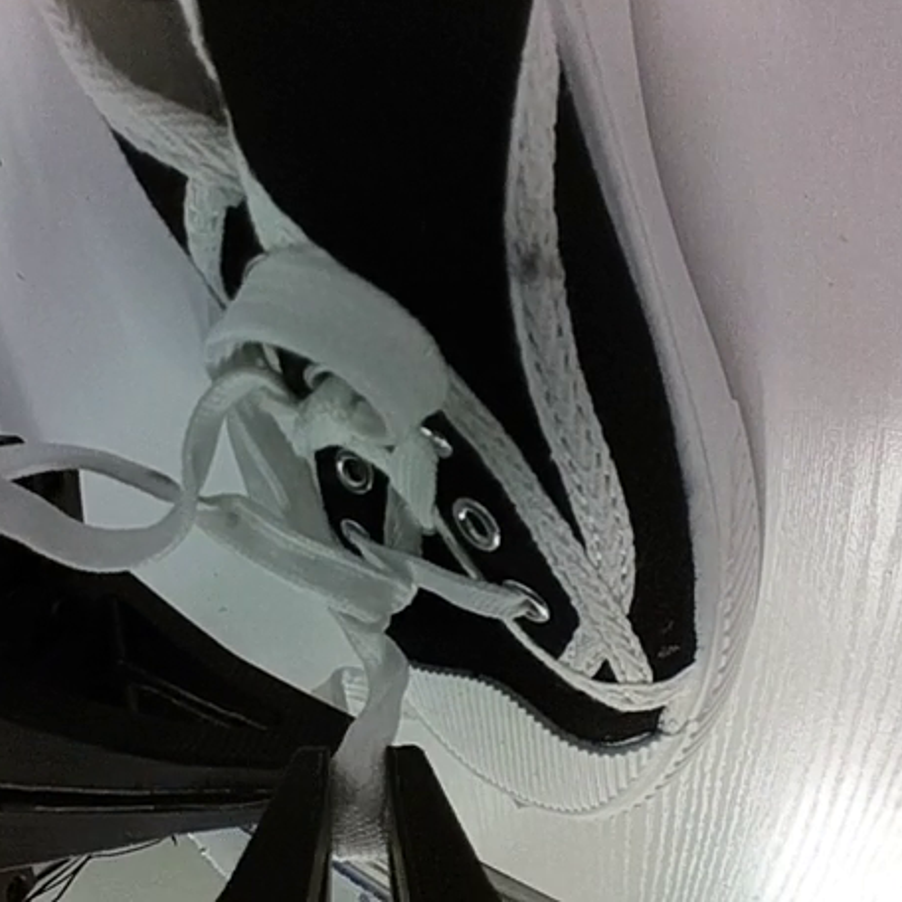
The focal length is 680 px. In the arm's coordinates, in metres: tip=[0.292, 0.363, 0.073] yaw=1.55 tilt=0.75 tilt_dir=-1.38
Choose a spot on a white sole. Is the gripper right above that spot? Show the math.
White sole: pixel (529, 762)
Going straight down, the gripper lands at: (492, 637)
Error right in the image ≈ 0.014 m
Error up in the image ≈ -0.035 m
Image right, in the arm's axes = (cos(yaw), sin(yaw)) = (cos(1.55), sin(1.55)) = (0.021, 1.000)
Image up, in the arm's axes = (-sin(yaw), cos(yaw)) = (-1.000, 0.021)
Move = error right * image right + error up * image up = 0.014 * (0.021, 1.000) + (-0.035) * (-1.000, 0.021) = (0.035, 0.013) m
Target = tip + move = (0.292, 0.363) + (0.035, 0.013) = (0.327, 0.376) m
Length of the move = sqrt(0.035^2 + 0.013^2) = 0.037 m
Lined up (within 0.02 m)? 0.037 >= 0.02, so no
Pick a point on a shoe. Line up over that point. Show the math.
Shoe: pixel (477, 408)
Going straight down, the gripper lands at: (492, 637)
Error right in the image ≈ 0.000 m
Error up in the image ≈ 0.055 m
Image right, in the arm's axes = (cos(yaw), sin(yaw)) = (cos(1.55), sin(1.55)) = (0.021, 1.000)
Image up, in the arm's axes = (-sin(yaw), cos(yaw)) = (-1.000, 0.021)
Move = error right * image right + error up * image up = 0.000 * (0.021, 1.000) + 0.055 * (-1.000, 0.021) = (-0.055, 0.001) m
Target = tip + move = (0.292, 0.363) + (-0.055, 0.001) = (0.237, 0.364) m
Length of the move = sqrt((-0.055)^2 + 0.001^2) = 0.055 m
Already lined up (within 0.02 m)? 0.055 >= 0.02, so no
